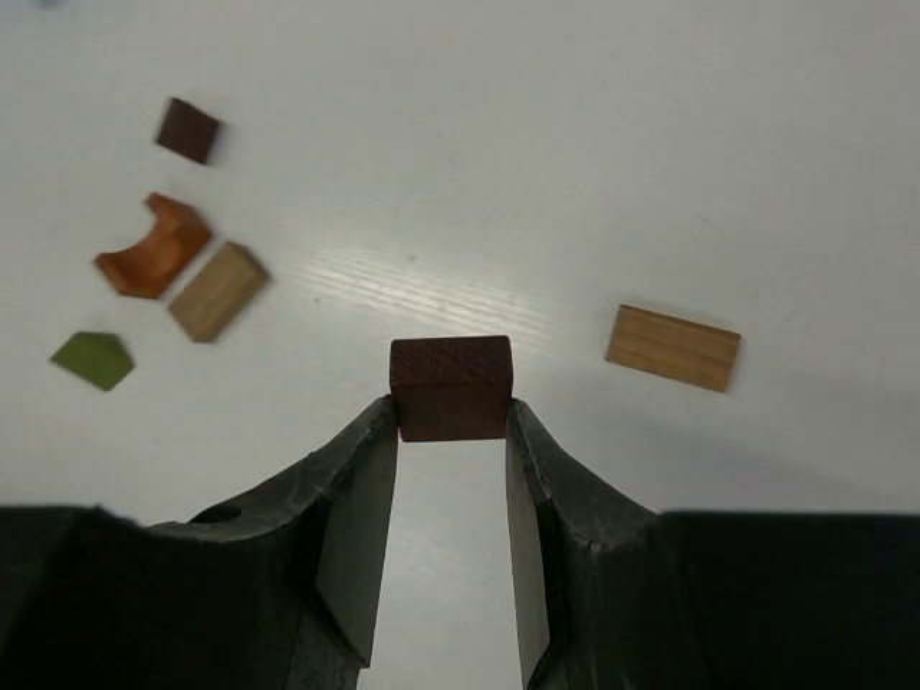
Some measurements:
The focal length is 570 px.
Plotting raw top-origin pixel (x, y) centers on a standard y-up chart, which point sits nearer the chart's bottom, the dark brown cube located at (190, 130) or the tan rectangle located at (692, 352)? The dark brown cube.
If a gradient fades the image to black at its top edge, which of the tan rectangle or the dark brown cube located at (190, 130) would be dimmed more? The dark brown cube.
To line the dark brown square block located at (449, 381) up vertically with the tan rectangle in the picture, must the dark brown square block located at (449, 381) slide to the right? Yes.
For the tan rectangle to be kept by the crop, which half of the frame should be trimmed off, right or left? Left.
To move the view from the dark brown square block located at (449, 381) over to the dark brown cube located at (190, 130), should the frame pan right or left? Left.
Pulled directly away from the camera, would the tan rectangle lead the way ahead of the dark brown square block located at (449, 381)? Yes.
